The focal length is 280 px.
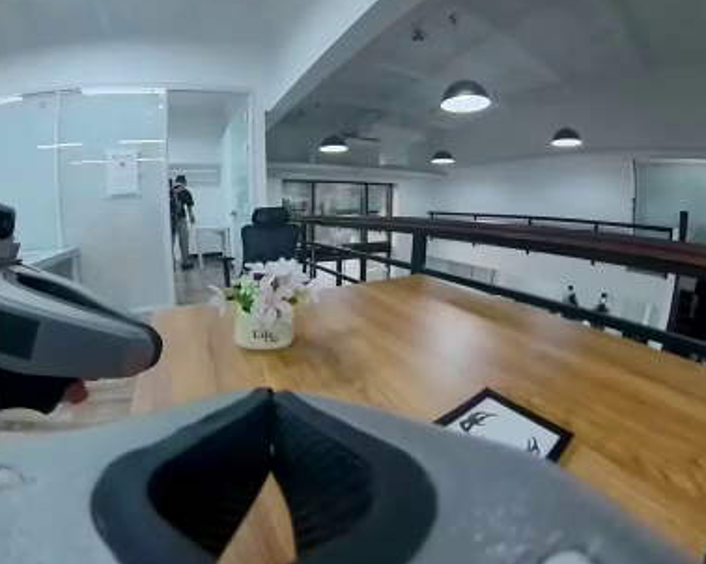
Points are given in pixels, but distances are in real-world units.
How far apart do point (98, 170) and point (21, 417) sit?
2.306 m

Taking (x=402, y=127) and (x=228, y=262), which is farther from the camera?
(x=402, y=127)

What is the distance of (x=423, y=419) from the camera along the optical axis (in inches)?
16.02

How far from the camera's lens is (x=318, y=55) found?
1702 mm

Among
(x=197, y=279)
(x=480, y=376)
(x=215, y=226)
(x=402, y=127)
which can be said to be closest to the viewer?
(x=480, y=376)

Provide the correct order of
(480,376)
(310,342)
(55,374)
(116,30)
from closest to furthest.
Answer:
(55,374) → (480,376) → (310,342) → (116,30)

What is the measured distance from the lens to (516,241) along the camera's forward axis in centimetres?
97.4

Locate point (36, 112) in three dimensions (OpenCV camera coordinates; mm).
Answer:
(-2943, -1635, 1302)

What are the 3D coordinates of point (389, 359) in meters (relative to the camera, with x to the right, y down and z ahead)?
(0.074, 0.150, 0.566)

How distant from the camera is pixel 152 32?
1721mm

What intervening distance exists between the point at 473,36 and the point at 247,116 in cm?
320.2

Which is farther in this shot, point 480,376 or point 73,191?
point 73,191

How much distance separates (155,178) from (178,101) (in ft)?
3.412

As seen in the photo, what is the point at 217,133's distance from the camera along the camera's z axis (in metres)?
3.543

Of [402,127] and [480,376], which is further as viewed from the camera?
[402,127]

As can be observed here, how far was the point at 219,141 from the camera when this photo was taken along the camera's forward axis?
12.036 ft

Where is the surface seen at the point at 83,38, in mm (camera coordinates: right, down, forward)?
(-2495, -2460, 1325)

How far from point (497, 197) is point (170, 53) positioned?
20.542 ft

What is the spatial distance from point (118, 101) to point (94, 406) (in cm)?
278.1

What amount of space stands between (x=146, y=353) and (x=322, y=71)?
8.220ft

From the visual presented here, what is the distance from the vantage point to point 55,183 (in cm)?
162.0

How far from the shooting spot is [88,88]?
1546 millimetres

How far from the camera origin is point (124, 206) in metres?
2.106
